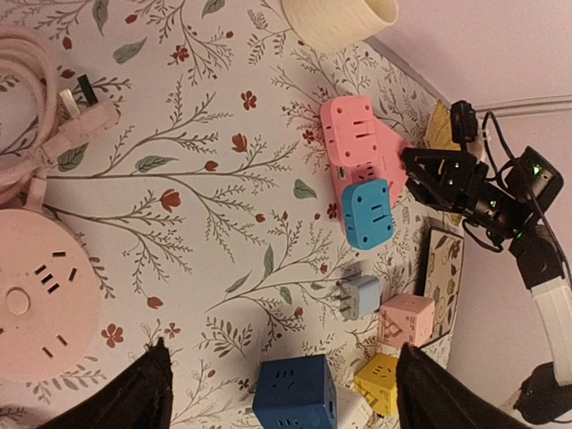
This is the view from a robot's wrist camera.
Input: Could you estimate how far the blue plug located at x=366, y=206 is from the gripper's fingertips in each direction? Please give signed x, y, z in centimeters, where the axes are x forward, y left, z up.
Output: (18.8, -7.9, 5.6)
